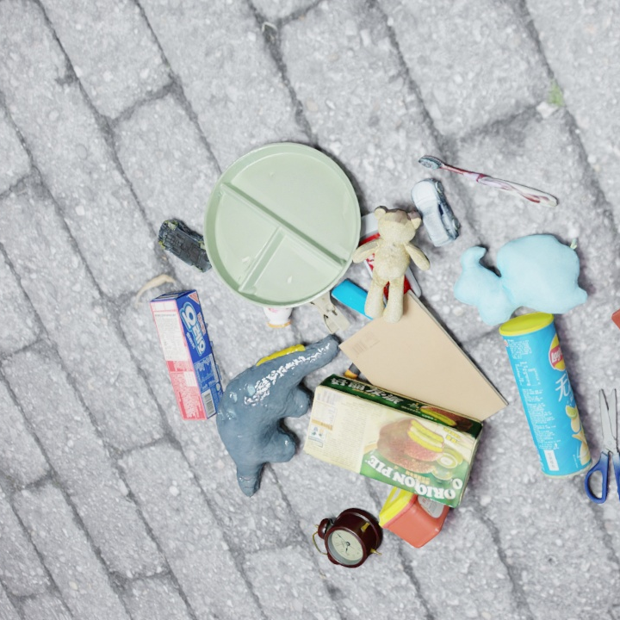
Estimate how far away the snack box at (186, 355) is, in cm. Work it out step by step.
Edge pixels: (171, 292), (206, 419)
True size across the view ≈ 21.1 cm
Apparent size = sqrt((206 - 171)^2 + (419 - 292)^2) = 132 px
Focal length ≈ 790 px
Depth = focal length * true size / apparent size = 790 * 21.1 / 132 = 126.3 cm
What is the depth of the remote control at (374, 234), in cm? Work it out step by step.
Edge pixels: (372, 212), (416, 295)
True size across the view ≈ 13.0 cm
Apparent size = sqrt((416 - 372)^2 + (295 - 212)^2) = 94 px
Depth = focal length * true size / apparent size = 790 * 13.0 / 94 = 109.3 cm
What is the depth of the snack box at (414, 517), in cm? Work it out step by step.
Edge pixels: (382, 506), (440, 530)
True size across the view ≈ 9.4 cm
Apparent size = sqrt((440 - 382)^2 + (530 - 506)^2) = 63 px
Depth = focal length * true size / apparent size = 790 * 9.4 / 63 = 117.9 cm
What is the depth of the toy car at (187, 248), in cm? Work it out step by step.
Edge pixels: (158, 231), (211, 265)
True size across the view ≈ 9.5 cm
Apparent size = sqrt((211 - 158)^2 + (265 - 231)^2) = 63 px
Depth = focal length * true size / apparent size = 790 * 9.5 / 63 = 119.1 cm
